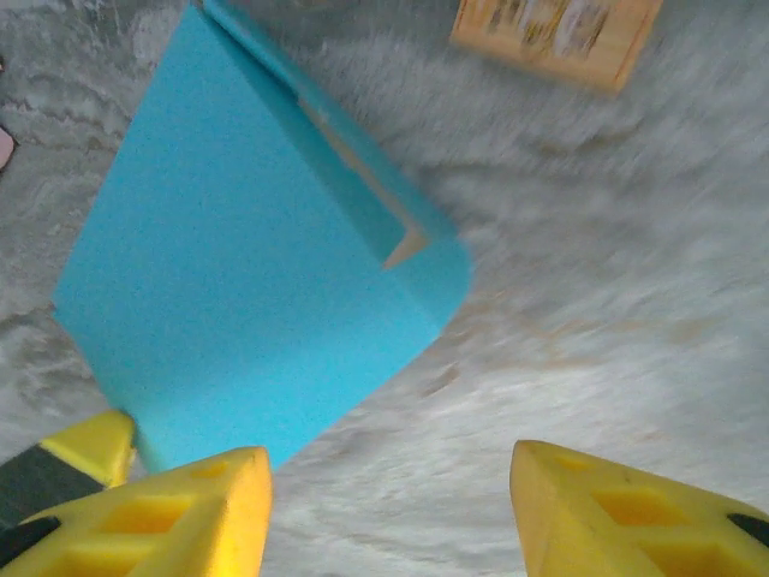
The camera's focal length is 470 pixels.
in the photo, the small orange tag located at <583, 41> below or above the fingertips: above
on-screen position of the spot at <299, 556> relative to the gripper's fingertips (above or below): below
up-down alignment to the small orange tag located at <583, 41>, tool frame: up by 8.0 cm
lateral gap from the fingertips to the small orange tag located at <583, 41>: right by 6.2 cm
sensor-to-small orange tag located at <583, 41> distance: 14.8 cm
